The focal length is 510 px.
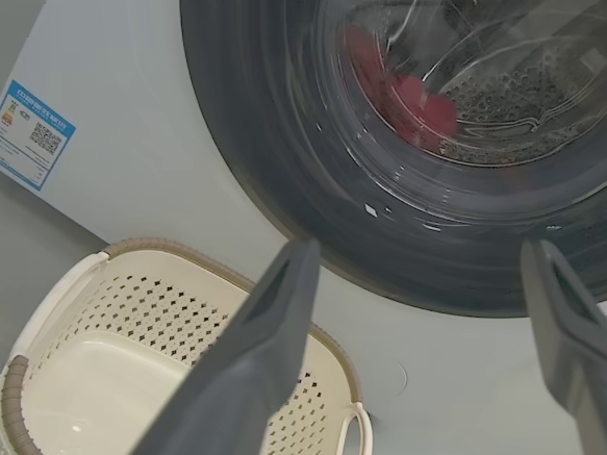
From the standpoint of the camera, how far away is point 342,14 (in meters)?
0.422

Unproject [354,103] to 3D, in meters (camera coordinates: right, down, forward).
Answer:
(0.046, -0.113, 0.459)

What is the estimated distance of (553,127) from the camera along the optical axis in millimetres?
428

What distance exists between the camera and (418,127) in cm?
47.3

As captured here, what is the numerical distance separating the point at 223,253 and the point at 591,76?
1.273ft

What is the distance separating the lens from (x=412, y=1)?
1.351 ft

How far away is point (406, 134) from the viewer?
1.555 ft

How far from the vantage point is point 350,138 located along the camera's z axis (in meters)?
0.460

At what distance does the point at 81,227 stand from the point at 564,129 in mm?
496

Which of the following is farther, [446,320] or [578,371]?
[446,320]

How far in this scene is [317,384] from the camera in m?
0.512

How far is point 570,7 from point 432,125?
6.38 inches

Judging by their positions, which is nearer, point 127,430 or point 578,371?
point 578,371

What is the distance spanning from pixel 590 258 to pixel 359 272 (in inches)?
8.36

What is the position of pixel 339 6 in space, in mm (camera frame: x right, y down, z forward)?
(29, -184, 418)

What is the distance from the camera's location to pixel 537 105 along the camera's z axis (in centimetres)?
42.5

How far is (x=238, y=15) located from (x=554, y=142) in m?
0.295

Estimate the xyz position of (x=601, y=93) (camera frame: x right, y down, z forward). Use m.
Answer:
(0.257, -0.118, 0.392)

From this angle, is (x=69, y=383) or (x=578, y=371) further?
(x=69, y=383)

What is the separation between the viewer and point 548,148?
43.6cm

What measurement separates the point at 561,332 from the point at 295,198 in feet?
1.285
